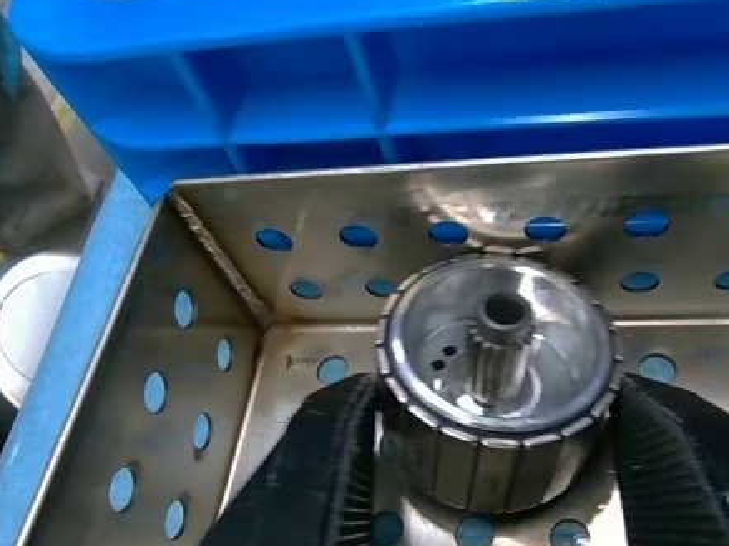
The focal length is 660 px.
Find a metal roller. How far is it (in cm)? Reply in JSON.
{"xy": [499, 360], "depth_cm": 8.7}
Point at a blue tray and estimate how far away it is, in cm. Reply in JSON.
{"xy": [211, 57], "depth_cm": 9.4}
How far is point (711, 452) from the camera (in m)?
0.071
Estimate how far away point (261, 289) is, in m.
0.123
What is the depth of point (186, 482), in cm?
10.6
